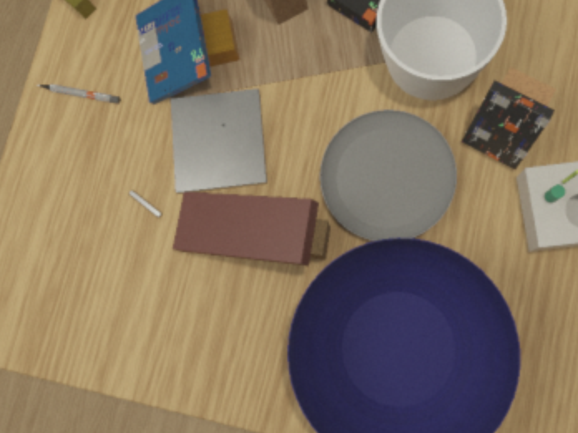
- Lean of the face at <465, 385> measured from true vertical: 44°
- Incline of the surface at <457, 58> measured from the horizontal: 0°
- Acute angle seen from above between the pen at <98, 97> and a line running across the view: 13°
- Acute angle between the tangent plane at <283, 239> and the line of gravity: 68°
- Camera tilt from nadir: 13°
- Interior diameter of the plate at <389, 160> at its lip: 16cm
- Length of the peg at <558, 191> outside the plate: 3cm
